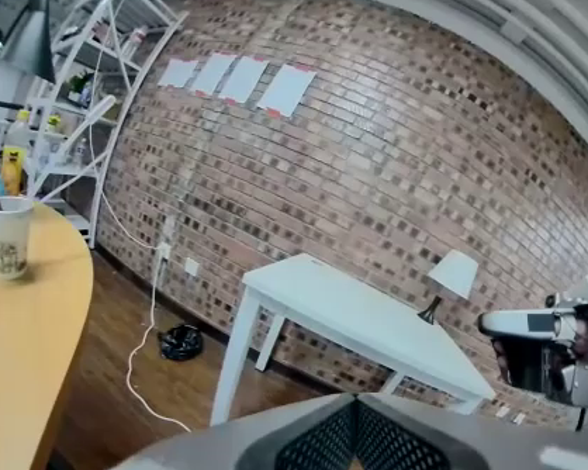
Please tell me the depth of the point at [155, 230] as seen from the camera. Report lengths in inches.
55.4 in
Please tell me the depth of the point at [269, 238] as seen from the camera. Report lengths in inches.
46.0 in
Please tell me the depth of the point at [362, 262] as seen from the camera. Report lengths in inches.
40.4 in
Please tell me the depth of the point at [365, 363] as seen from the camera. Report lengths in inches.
40.1 in
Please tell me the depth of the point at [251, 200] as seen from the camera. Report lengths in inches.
47.2 in
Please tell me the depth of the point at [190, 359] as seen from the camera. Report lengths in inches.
41.0 in
